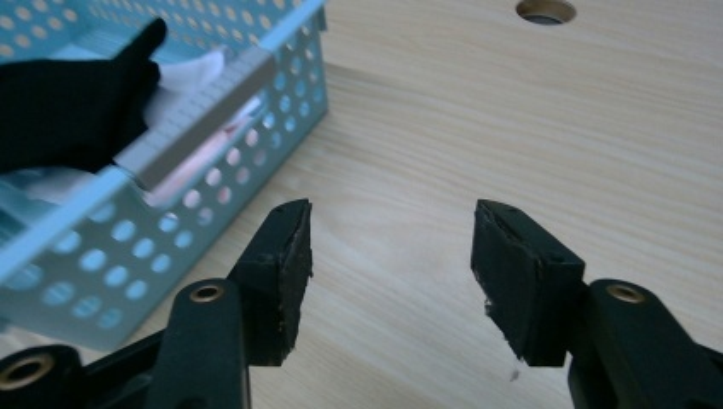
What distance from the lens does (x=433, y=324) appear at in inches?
6.76

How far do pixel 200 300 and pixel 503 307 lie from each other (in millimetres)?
63

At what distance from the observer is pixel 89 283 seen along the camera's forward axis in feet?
0.47

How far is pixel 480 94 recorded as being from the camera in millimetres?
262

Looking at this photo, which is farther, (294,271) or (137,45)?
(137,45)

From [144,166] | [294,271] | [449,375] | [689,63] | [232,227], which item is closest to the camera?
[294,271]

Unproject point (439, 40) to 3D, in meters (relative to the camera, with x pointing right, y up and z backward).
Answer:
(0.065, 0.136, -0.305)

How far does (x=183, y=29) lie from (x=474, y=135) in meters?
0.23

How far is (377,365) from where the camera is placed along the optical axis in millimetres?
163

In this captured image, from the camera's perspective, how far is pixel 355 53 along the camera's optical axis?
30.2 centimetres

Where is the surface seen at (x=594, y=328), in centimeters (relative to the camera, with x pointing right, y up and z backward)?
(4.0, -2.1, -6.2)

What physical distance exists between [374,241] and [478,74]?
161 mm

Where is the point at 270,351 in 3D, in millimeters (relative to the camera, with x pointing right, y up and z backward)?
(-18, -30, -74)

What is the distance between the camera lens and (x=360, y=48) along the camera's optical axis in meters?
0.30

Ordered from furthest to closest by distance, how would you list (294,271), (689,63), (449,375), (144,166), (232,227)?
(689,63), (232,227), (449,375), (144,166), (294,271)

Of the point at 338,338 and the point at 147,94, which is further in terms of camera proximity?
the point at 147,94

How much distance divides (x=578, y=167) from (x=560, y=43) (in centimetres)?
13.0

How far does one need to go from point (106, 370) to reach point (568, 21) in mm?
384

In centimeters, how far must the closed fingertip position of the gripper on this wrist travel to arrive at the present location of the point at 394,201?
10.2

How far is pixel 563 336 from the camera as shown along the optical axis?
7.2 cm

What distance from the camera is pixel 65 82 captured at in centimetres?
23.8

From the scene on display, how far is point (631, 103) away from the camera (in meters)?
0.25

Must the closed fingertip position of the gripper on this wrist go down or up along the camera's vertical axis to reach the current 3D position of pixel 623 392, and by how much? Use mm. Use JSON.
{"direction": "down", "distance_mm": 20}

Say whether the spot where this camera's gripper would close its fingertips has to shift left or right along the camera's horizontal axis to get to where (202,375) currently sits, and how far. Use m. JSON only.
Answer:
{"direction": "left", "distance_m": 0.030}

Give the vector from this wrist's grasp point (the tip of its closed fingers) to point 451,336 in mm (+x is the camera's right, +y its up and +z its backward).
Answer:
(32, -54, -56)

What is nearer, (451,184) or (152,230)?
(152,230)

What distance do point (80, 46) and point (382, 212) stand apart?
0.33m
